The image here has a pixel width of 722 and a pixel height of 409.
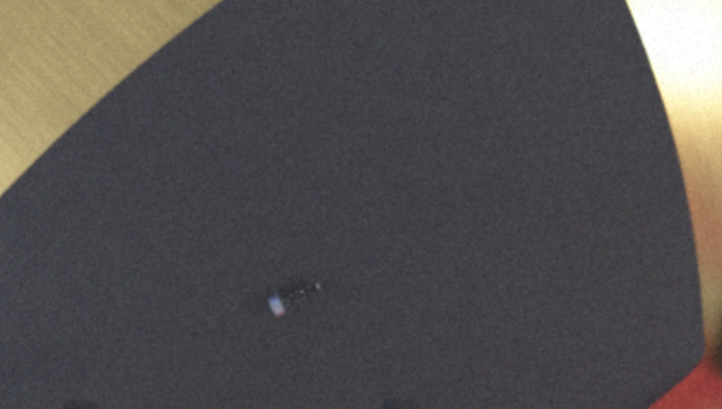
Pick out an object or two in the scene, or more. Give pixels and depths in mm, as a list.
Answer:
- bolt (291, 298): 195 mm

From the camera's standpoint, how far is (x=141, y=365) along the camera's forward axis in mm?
196

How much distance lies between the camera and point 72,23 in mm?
151

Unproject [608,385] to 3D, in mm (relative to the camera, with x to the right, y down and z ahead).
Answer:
(157, 102, 269)

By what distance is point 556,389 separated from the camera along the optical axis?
258 millimetres

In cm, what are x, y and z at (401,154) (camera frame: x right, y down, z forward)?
(1.6, -1.9, 19.3)

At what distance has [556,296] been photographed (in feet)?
0.769

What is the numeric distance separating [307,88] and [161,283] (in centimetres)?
9.6

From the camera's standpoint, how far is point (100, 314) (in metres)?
0.184

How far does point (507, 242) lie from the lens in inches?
8.55

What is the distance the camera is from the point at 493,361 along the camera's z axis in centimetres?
23.9

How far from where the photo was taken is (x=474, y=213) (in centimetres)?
20.9
